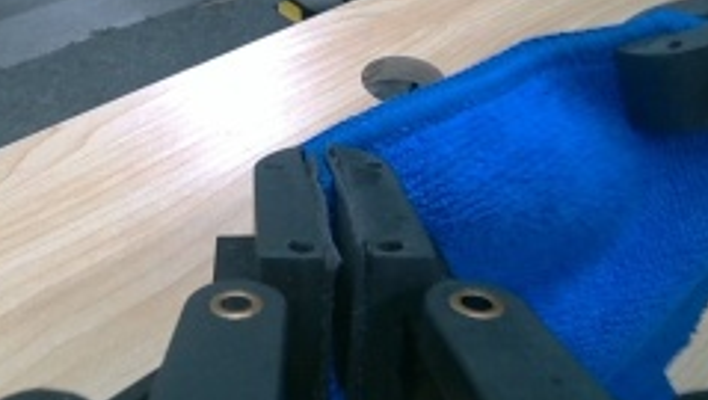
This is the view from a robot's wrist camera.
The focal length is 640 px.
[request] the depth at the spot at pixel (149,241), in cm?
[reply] The camera is separated from the spot at pixel (149,241) by 27.7 cm.
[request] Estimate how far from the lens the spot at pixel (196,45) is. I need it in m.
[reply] The spot at pixel (196,45) is at a depth of 1.364 m.
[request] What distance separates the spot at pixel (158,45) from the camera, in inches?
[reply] The range from the camera to the spot at pixel (158,45) is 53.1 in.
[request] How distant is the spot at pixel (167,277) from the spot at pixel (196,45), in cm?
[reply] The straight-line distance between the spot at pixel (196,45) and the spot at pixel (167,277) is 118.9 cm.
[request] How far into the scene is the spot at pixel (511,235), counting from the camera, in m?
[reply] In camera coordinates, the spot at pixel (511,235) has a depth of 0.131 m.
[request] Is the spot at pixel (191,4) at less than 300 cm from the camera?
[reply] Yes
